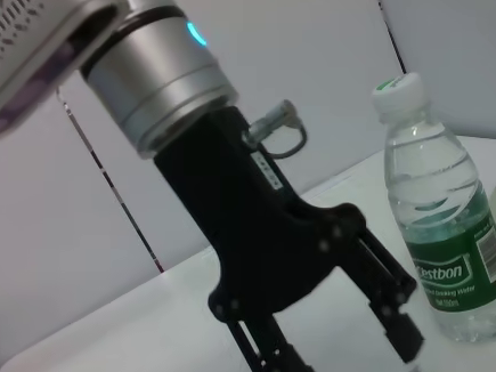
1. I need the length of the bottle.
About 18 cm.
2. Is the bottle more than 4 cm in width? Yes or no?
Yes.
